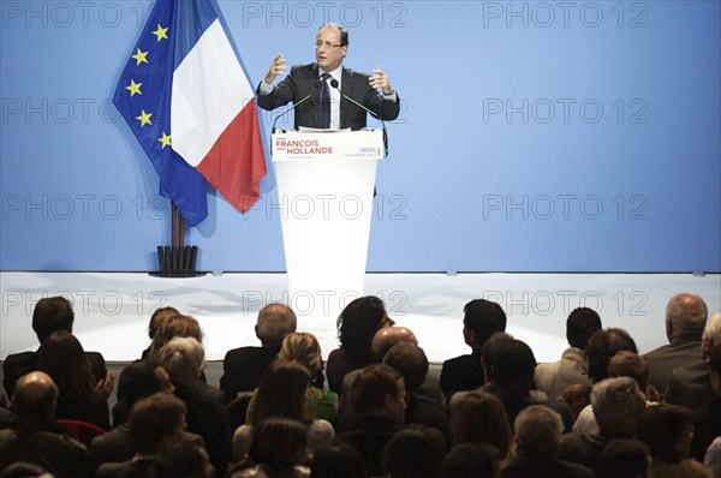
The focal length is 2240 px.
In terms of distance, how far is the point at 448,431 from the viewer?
7391 millimetres

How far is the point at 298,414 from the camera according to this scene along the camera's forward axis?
6742 mm

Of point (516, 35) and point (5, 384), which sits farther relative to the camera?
point (516, 35)

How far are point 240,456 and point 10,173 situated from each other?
12.4m

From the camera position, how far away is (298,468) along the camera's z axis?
5.84m

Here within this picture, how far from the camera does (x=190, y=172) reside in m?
18.6

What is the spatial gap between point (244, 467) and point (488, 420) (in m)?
0.70

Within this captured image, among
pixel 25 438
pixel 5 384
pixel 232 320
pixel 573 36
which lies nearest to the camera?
pixel 25 438

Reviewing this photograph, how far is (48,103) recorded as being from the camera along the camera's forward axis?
18812 millimetres

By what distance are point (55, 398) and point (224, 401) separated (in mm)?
1201

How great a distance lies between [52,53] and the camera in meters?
18.8

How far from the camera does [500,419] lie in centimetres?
614

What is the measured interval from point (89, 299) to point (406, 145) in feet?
13.0

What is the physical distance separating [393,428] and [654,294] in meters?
10.6

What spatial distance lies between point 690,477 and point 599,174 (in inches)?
518

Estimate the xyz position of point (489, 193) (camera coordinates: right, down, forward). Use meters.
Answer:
(1.09, -0.38, 19.00)

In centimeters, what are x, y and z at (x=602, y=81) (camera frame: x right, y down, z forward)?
(202, -132, 1873)

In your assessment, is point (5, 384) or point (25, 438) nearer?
point (25, 438)

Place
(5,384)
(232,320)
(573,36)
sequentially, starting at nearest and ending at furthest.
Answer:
(5,384) → (232,320) → (573,36)

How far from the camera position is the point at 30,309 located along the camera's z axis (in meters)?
15.1

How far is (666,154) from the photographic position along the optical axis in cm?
1908

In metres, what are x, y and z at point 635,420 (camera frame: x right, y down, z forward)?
(0.80, 0.53, 6.56)
